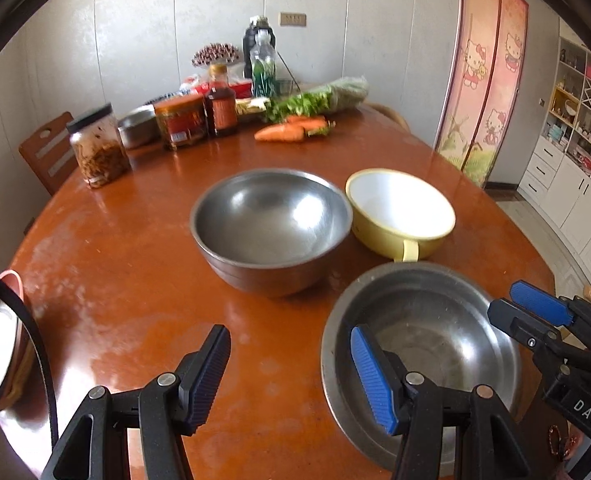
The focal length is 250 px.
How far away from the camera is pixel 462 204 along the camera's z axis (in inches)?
12.49

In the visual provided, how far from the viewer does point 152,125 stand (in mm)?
441

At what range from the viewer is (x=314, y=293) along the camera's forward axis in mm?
200

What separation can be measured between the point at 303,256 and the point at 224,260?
0.07 meters

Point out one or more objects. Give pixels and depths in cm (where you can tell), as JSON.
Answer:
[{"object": "brown table", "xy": [131, 273], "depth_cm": 21.0}, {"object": "pink plate", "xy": [13, 282]}, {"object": "shallow steel bowl", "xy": [431, 330], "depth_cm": 16.8}, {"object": "wooden chair", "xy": [49, 149]}, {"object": "yellow handled bowl", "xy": [400, 215], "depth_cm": 26.7}, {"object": "deep steel bowl", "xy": [271, 227], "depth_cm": 21.0}]

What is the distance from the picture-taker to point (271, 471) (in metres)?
0.10

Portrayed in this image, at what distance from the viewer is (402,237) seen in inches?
7.41

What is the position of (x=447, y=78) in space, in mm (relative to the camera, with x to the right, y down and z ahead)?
(946, -1044, 1132)

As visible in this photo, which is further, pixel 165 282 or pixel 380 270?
pixel 165 282

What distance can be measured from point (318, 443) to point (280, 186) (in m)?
0.20

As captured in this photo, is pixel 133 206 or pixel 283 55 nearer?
pixel 133 206

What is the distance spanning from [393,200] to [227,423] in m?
0.27

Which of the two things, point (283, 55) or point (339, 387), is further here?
point (283, 55)

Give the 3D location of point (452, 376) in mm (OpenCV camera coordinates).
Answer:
(118, 99, 141)

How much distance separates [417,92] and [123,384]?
5.529ft

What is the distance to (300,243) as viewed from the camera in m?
0.20

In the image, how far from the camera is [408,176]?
25.8cm

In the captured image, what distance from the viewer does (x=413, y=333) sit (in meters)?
0.17
